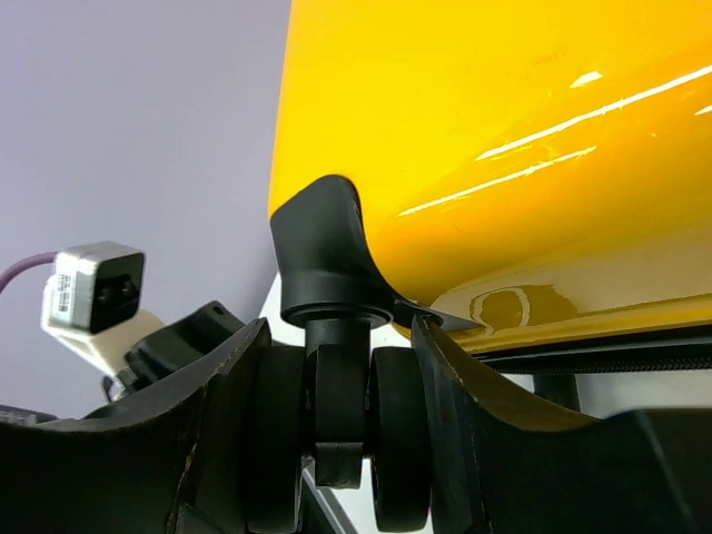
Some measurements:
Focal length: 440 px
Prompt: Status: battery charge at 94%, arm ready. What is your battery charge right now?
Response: My battery charge is 94%.

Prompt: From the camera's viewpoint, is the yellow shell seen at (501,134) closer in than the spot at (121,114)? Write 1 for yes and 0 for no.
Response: 1

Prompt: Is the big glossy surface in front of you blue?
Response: No, the big glossy surface is yellow.

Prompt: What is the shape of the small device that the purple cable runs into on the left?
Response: Boxy, like a small block

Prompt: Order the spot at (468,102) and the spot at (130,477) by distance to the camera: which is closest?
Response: The spot at (130,477)

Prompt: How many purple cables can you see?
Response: You can see one purple cable.

